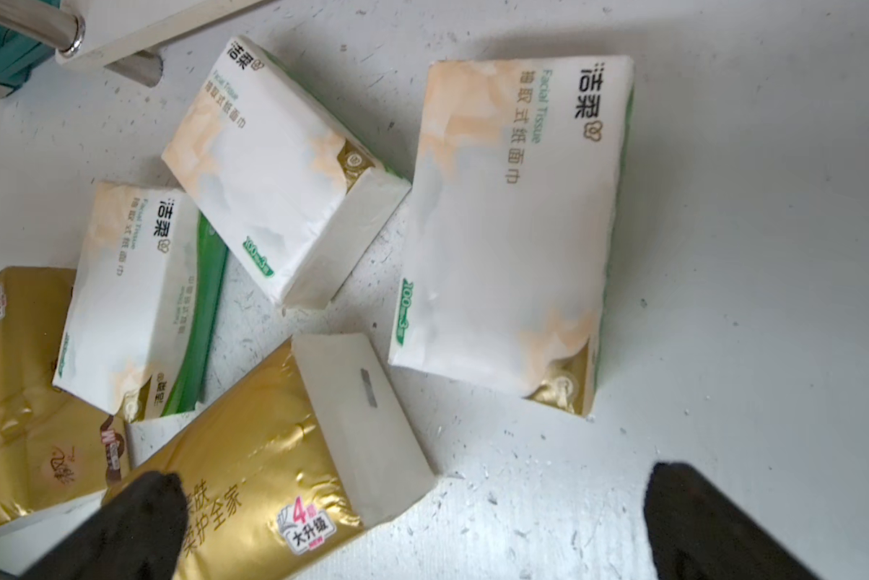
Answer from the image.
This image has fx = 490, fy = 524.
* **the white tissue pack @ (525, 126) depth along approach from fingertips (centimetres):** 14
* **gripper-frame in-plane gripper move to the white tissue pack @ (525, 126) (centimetres; positive means right and down):** [+5, -3]
